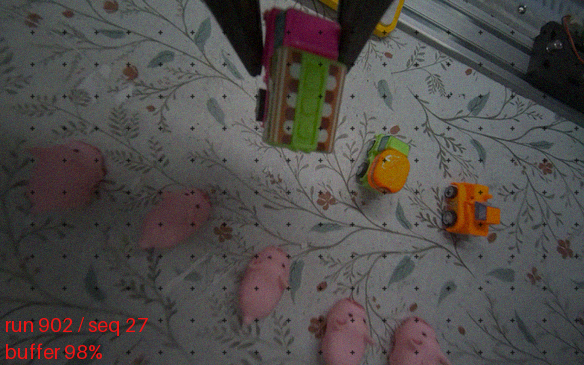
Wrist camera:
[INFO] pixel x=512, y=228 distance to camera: 206 millimetres
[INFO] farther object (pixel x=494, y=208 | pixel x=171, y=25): Pixel x=171, y=25
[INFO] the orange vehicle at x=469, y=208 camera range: 182 millimetres
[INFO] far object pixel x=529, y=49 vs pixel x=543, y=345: Pixel x=529, y=49
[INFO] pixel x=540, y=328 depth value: 195 millimetres
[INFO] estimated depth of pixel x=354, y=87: 207 millimetres
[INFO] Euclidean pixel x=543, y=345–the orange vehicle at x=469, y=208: 148 millimetres
